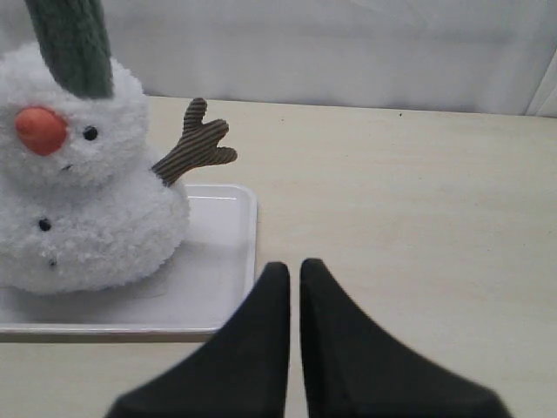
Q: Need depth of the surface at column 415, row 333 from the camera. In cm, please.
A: Somewhere near 33.3 cm.
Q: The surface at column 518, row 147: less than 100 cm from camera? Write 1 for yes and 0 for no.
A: 1
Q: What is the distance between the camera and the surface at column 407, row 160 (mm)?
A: It's roughly 559 mm from the lens.
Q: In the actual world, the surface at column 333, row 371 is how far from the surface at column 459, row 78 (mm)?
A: Roughly 698 mm in a straight line.
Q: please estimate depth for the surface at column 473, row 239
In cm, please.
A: 43.1 cm or so.
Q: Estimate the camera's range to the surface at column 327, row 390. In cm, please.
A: Approximately 6.2 cm.
